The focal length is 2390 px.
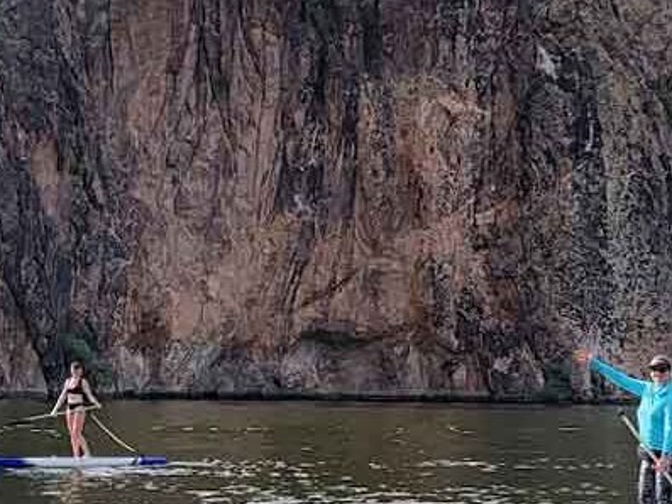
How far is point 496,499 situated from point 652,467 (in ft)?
47.6

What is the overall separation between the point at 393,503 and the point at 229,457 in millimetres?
17546

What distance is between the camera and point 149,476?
5822 cm

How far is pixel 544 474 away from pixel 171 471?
32.5ft

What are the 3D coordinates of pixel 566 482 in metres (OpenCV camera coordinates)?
(5.68, 5.71, 59.67)

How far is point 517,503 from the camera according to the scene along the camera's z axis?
5164 centimetres

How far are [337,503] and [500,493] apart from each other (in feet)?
18.5

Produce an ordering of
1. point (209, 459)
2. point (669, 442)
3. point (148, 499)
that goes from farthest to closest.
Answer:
point (209, 459) > point (148, 499) > point (669, 442)

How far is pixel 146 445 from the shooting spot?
2953 inches

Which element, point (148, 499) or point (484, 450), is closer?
point (148, 499)

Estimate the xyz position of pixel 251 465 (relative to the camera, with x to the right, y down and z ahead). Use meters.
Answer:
(-2.24, 5.67, 63.36)

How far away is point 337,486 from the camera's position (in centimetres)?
5573

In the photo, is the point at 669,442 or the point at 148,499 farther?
the point at 148,499

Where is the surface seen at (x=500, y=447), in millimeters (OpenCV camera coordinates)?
(5275, 6300, 77620)

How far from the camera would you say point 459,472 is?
204 ft

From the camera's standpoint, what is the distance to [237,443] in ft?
251

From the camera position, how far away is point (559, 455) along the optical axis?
240 feet

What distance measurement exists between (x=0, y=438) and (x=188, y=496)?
88.8ft

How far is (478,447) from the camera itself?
3037 inches

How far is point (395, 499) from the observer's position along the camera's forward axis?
51521mm

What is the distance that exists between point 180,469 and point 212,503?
1158 centimetres

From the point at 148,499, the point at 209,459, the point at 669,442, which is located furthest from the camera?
the point at 209,459
